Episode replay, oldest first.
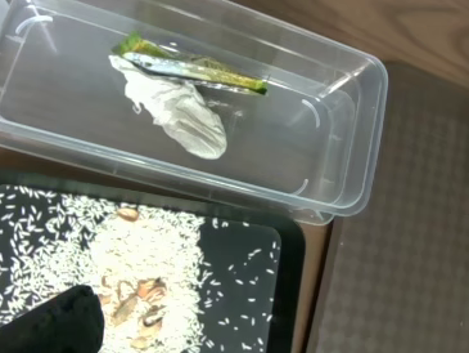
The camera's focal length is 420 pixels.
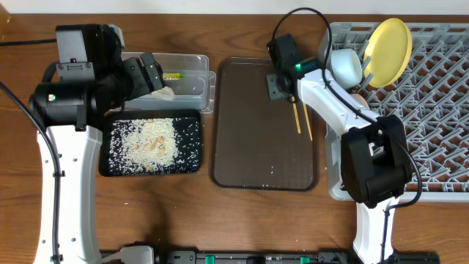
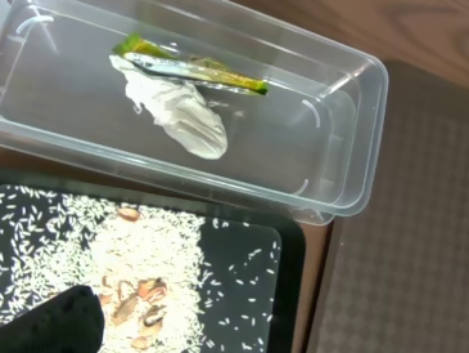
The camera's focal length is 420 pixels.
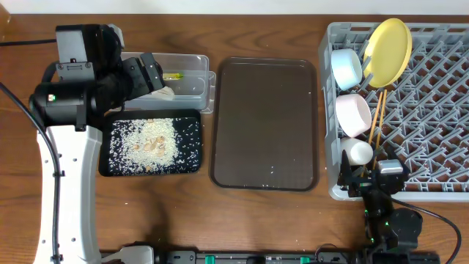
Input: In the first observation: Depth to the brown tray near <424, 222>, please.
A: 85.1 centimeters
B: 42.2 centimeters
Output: B: 42.2 centimeters
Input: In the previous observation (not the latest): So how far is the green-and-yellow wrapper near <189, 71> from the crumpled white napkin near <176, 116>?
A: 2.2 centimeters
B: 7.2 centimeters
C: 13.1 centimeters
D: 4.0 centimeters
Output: D: 4.0 centimeters
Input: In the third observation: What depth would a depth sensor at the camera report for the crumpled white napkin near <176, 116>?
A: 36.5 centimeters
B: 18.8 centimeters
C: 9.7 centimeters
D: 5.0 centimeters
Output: A: 36.5 centimeters
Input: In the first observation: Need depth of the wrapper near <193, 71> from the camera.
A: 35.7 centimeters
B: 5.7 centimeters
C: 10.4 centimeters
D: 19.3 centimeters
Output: A: 35.7 centimeters
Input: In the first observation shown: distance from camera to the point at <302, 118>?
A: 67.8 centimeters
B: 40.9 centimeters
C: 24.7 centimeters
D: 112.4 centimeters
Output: B: 40.9 centimeters
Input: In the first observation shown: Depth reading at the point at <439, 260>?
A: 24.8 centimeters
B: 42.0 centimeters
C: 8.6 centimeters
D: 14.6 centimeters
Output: B: 42.0 centimeters
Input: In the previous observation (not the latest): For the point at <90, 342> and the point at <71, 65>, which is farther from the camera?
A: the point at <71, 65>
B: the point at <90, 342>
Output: A: the point at <71, 65>
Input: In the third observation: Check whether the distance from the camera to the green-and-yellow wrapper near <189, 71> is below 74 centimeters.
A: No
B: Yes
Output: B: Yes
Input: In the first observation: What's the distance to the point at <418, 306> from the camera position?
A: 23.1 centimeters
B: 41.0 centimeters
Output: B: 41.0 centimeters
